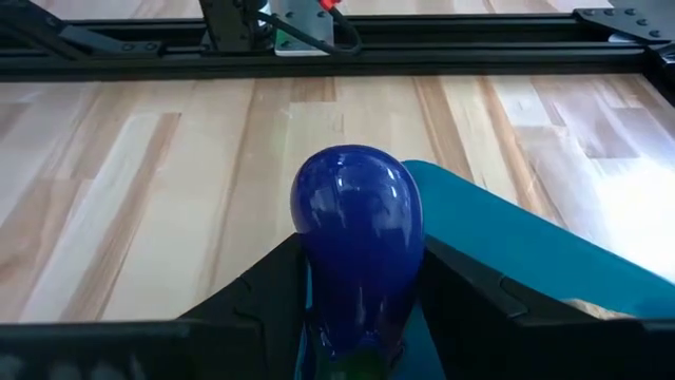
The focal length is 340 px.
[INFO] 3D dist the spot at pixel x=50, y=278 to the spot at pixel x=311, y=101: 21 centimeters
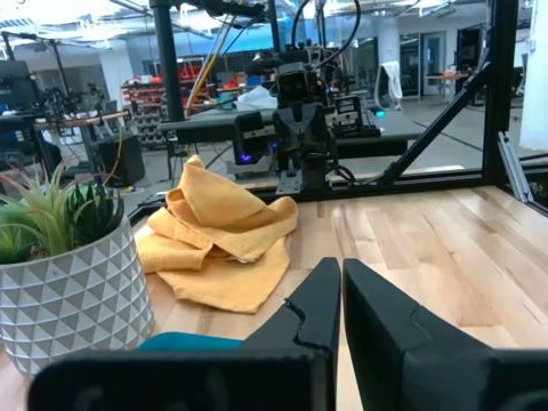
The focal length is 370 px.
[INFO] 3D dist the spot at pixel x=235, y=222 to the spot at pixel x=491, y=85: 57 centimeters
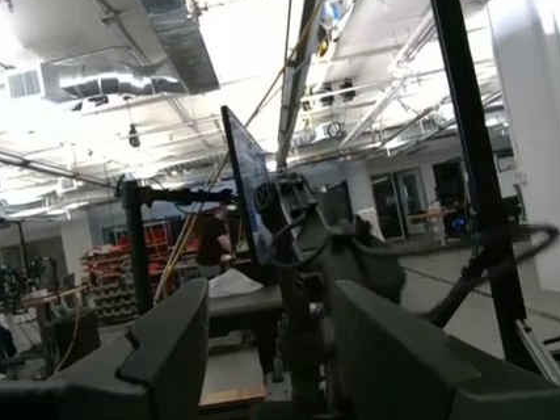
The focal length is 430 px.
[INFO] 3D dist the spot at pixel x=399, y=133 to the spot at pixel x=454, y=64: 516 centimeters
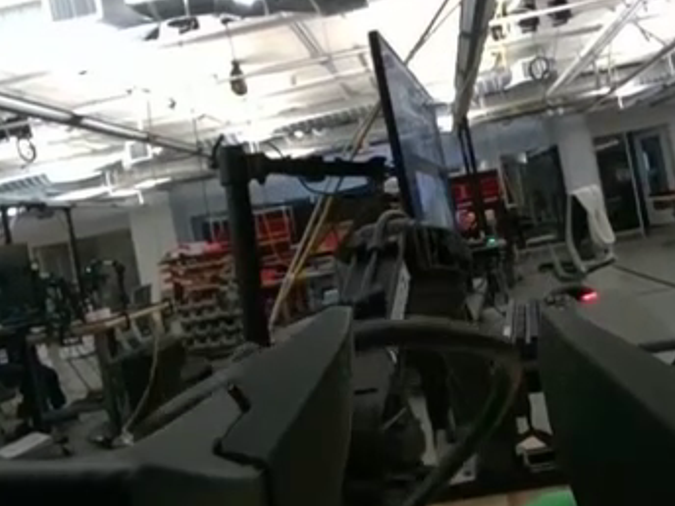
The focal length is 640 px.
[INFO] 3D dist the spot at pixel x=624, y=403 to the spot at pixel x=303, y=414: 4 centimeters
